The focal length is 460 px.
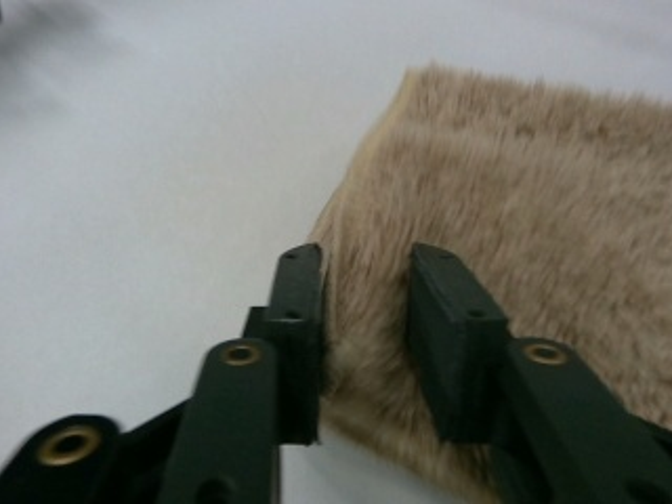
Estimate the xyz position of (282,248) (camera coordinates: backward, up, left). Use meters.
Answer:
(-0.167, 0.001, 0.020)

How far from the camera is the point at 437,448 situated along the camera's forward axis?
94 mm

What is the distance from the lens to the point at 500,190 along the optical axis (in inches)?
5.78

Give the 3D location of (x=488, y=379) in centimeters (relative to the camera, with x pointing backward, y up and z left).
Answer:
(-7.3, -2.0, -2.4)

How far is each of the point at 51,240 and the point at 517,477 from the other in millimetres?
206

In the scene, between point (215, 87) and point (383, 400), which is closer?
point (383, 400)

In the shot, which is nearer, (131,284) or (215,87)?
(131,284)

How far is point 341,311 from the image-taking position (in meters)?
0.107

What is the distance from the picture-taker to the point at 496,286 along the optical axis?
121 millimetres

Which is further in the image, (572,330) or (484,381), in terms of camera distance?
(572,330)

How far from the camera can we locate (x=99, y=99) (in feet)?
0.818

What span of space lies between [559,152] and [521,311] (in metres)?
0.069

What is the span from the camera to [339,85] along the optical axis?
0.208 metres

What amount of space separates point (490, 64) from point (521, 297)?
11.8 cm

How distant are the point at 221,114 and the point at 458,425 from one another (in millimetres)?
185

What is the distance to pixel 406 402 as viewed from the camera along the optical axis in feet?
0.327

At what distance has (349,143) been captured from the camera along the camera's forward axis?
187 mm
